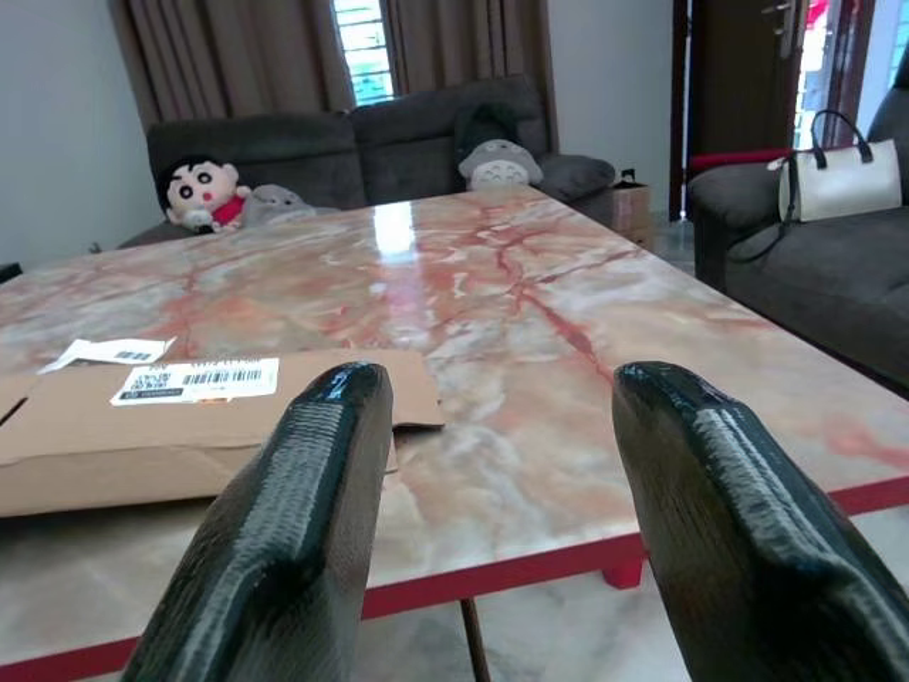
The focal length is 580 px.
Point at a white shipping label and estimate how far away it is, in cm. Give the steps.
Position in the image: (222, 380)
Edge pixels: (123, 386), (277, 377)
Size in pixels = sqrt((277 - 123)^2 + (386 - 377)^2) = 154 px
Physical size ≈ 9.5 cm
Depth = focal length * physical size / size in pixels = 580 * 9.5 / 154 = 35.8 cm
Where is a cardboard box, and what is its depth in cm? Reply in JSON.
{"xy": [77, 451], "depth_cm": 29.2}
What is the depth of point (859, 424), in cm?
29.4
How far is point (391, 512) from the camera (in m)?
0.276
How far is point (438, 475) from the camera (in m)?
0.298
